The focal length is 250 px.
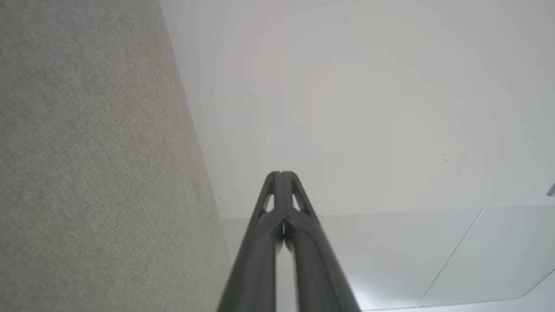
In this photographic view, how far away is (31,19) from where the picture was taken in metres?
0.14

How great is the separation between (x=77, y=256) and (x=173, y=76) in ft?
0.82

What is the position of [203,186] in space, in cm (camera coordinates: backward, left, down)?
(-46.9, 13.8, 5.7)

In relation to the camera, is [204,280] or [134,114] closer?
[134,114]

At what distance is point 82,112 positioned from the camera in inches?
6.99

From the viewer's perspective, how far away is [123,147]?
0.23 m

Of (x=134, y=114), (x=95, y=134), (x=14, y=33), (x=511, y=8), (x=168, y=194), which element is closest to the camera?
(x=14, y=33)

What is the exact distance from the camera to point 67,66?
16.4 centimetres

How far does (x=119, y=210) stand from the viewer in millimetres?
219

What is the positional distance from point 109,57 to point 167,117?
114mm

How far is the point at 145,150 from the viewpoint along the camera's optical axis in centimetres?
26.1

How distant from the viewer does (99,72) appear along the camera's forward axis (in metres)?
0.20

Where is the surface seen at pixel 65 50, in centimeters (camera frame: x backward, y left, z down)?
(-16.2, 14.5, -7.2)

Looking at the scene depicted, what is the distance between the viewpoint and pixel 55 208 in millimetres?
158

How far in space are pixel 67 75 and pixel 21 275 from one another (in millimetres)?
126

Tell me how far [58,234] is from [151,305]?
160 mm

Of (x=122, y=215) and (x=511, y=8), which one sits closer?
(x=122, y=215)

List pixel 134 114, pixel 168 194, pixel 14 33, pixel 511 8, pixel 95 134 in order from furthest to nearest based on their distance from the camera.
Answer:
pixel 511 8, pixel 168 194, pixel 134 114, pixel 95 134, pixel 14 33

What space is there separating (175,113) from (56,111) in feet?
0.62

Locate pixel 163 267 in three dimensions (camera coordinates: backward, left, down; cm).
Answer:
(-29.9, 13.5, 13.1)

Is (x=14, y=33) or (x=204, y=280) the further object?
(x=204, y=280)

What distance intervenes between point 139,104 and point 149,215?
4.59 inches

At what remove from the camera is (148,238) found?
0.27 metres
